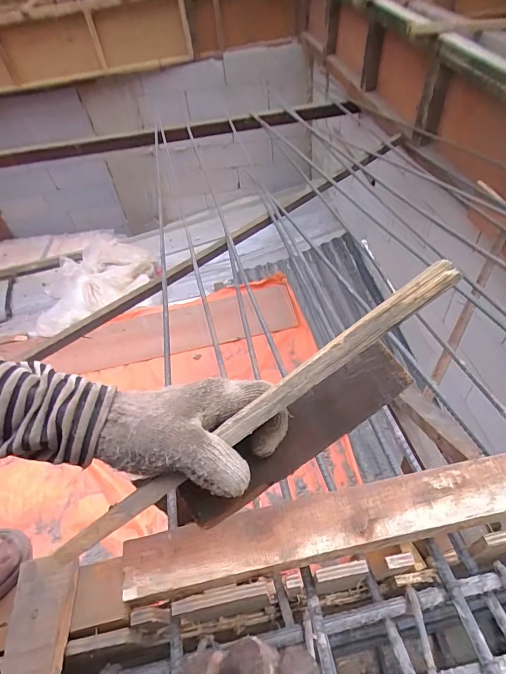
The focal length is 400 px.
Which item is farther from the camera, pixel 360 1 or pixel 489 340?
pixel 360 1

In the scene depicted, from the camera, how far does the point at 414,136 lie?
1.49 metres

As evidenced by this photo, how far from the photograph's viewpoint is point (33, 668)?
34.8cm

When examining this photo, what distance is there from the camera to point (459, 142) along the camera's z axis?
4.654 ft

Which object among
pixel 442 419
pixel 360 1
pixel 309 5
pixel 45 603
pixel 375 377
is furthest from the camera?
pixel 309 5

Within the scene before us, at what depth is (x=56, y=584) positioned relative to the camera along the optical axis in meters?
0.40

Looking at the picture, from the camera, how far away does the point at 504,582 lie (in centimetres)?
40.5

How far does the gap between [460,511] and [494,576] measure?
0.08 metres

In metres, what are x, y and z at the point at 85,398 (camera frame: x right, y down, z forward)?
(-0.115, 0.042, 0.274)

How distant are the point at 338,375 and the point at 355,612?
0.27 m

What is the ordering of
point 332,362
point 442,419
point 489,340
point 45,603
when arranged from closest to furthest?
point 332,362
point 45,603
point 442,419
point 489,340

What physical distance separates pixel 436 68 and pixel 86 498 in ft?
7.56

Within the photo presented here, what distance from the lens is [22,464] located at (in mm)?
2164

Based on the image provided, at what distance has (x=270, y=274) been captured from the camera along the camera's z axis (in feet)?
8.46

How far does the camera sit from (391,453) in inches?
21.36

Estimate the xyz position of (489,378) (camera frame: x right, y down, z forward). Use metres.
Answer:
(0.828, 0.147, 1.407)

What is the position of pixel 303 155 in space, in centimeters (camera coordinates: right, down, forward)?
(32.4, -116.9, 258.7)

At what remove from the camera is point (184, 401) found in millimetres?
279

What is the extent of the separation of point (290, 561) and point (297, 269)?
7.705ft

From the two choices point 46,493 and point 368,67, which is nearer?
point 368,67

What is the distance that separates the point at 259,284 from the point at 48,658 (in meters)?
2.34

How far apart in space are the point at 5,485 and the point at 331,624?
2264mm
